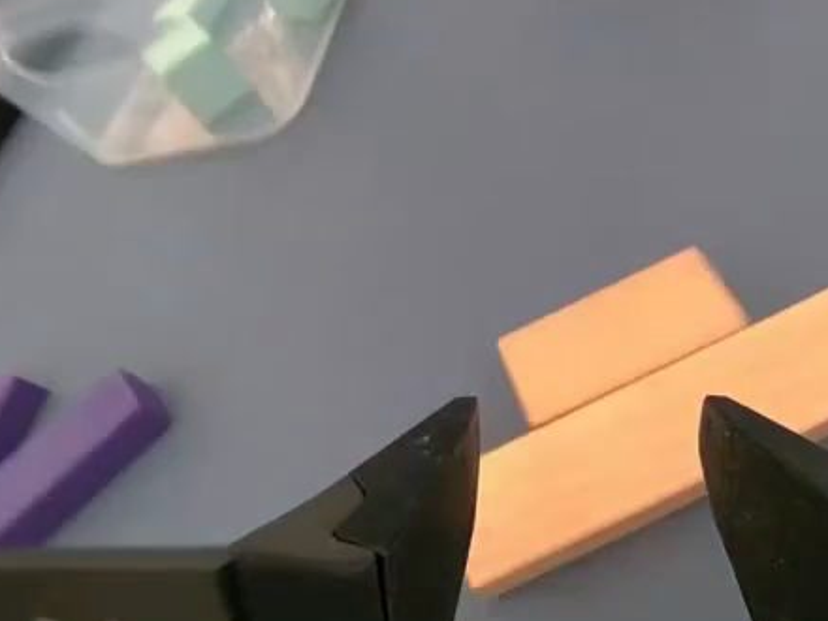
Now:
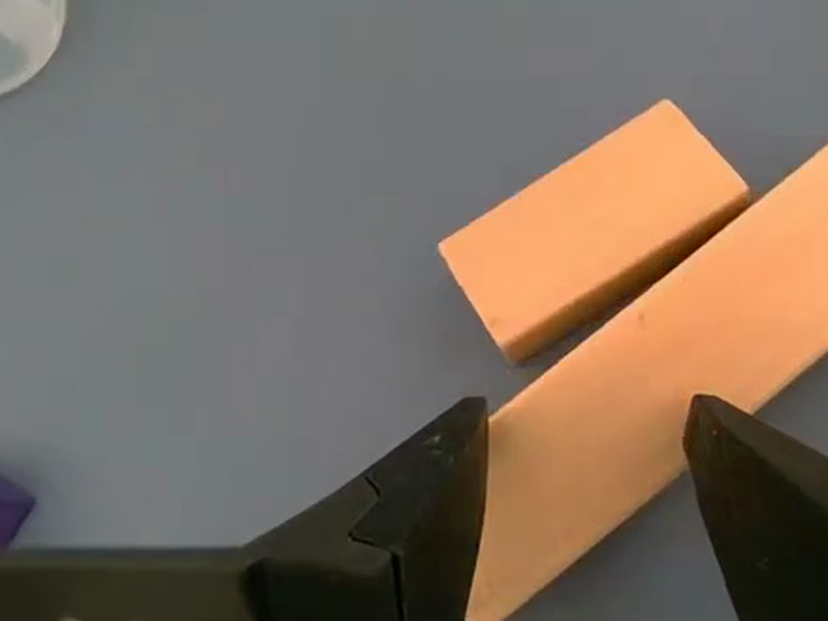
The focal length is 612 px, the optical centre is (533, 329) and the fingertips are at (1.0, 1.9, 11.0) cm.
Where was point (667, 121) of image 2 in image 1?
[690, 262]
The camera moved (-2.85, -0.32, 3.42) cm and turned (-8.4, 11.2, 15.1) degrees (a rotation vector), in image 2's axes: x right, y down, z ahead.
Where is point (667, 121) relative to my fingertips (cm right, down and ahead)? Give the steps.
Match in image 1: (690, 262)
Lens distortion: small
Corrected for the turn = (690, 262) rotated by (8.4, -11.2, -15.1) degrees = (537, 149)
Parallax in x = 537 - 667 = -130 px
Pixels from centre = 537 - 533 = 4 px
Depth = (focal length · move right - pixels from centre · move ahead) / parallax = (612 · (-2.85) - 4 · 3.42) / (-130) = (-1744.2 - 13.68) / (-130) = -1757.88 / (-130) = 13.5 cm
Right of the camera = (x - centre x) · depth / focal length = (667 - 533) · 13.5 / 612 = 3.0 cm
Down from the camera = (y - centre y) · depth / focal length = (121 - 329) · 13.5 / 612 = -4.6 cm
From the fingertips = (right, down, depth) - fingertips = (3.0, -4.6, 13.5) - (1.0, 1.9, 11.0) = (2.0, -6.5, 2.5) cm
Would closing now pinch that exact spot? no
